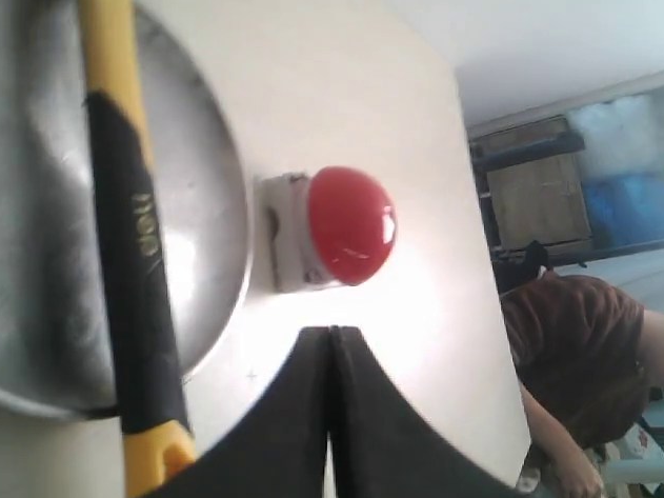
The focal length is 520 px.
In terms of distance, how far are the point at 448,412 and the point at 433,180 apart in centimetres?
30.4

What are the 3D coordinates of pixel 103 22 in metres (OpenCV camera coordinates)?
(-0.094, -0.094, 0.211)

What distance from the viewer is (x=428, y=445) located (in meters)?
0.073

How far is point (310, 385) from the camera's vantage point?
0.292 feet

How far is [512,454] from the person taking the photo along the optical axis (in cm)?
80.2

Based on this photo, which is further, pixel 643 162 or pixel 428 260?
pixel 643 162

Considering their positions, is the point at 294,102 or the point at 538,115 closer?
the point at 294,102

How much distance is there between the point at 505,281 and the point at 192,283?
99.9 cm

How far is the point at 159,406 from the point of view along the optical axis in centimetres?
18.6

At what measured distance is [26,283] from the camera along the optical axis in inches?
8.48

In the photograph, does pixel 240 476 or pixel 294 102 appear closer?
pixel 240 476

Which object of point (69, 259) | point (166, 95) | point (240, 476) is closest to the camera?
point (240, 476)

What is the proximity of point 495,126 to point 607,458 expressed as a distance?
101.8cm

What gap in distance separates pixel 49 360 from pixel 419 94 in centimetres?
63.2

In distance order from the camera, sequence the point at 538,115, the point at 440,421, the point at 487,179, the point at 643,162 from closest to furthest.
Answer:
the point at 440,421 < the point at 538,115 < the point at 643,162 < the point at 487,179

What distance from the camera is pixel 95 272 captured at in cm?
24.2

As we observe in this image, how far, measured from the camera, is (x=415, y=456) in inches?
2.74

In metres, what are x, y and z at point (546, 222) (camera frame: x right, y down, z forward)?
(1.380, -0.171, 3.357)

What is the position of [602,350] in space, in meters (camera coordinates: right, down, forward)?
(0.541, 0.201, 1.061)

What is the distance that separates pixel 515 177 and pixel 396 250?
3109mm

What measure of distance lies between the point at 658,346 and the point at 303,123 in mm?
1028

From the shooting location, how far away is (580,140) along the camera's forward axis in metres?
1.978

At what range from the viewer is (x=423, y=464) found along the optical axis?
2.66 inches
